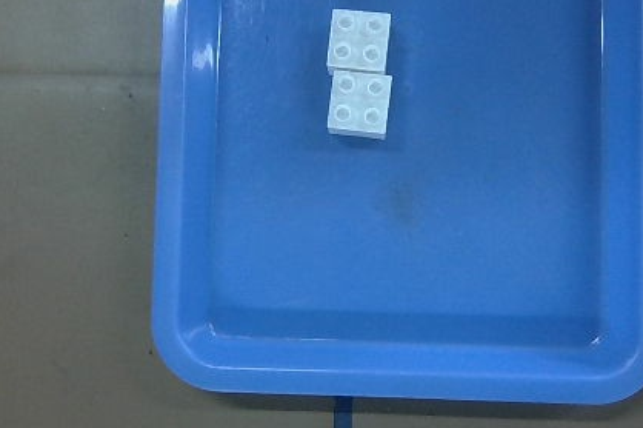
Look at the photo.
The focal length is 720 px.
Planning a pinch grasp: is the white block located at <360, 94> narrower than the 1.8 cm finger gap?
nope

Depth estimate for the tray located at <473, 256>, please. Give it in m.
0.396 m

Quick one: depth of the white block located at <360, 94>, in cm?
38.5 cm

